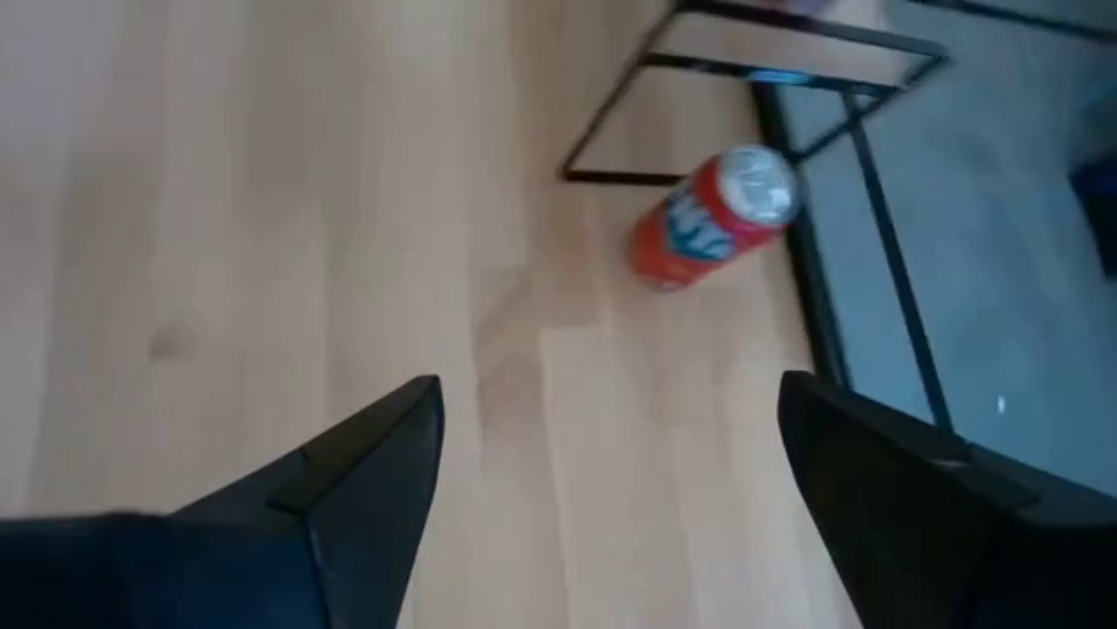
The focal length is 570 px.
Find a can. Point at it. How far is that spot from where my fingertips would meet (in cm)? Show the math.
Where the fingertips would meet: pixel (612, 411), depth ≈ 10.9 cm
Can: pixel (726, 210), depth ≈ 34.2 cm
Forward = object depth - fingertip depth = 34.2 - 10.9 = 23.3 cm
Right of the fingertips ≈ 9.2 cm
Down from the fingertips ≈ -8.1 cm
Distance = √(forward² + right² + down²) = √(23.3² + 9.2² + (-8.1)²) = 26.3 cm
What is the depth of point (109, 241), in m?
0.328
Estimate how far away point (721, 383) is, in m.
0.444
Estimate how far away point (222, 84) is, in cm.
37.5
